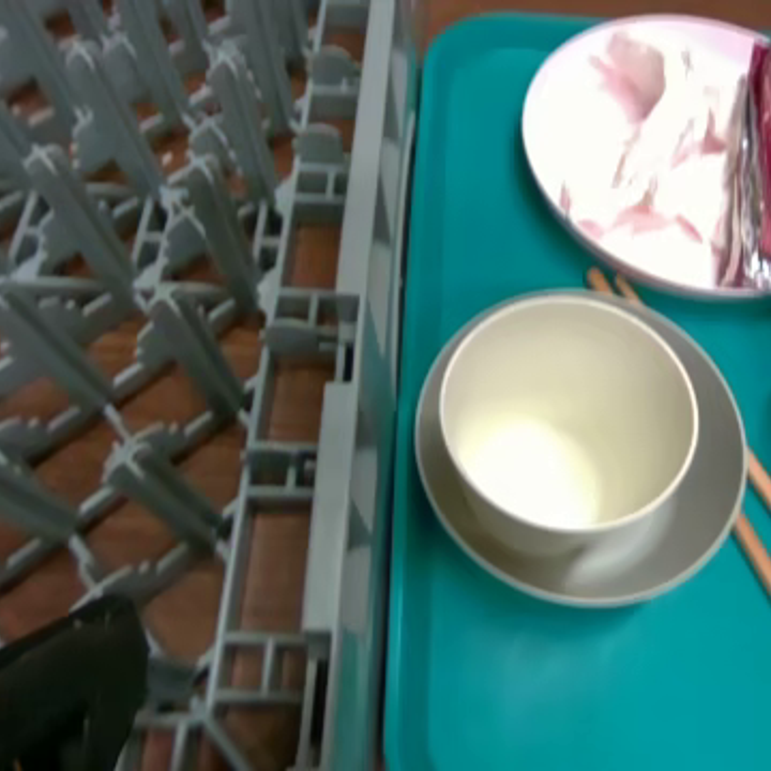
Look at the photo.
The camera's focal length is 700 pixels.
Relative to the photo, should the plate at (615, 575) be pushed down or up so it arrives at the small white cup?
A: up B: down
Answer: A
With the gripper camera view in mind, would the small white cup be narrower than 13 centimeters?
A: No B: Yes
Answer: B
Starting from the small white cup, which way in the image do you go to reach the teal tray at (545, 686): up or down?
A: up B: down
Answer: B
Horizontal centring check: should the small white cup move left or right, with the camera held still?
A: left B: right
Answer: A
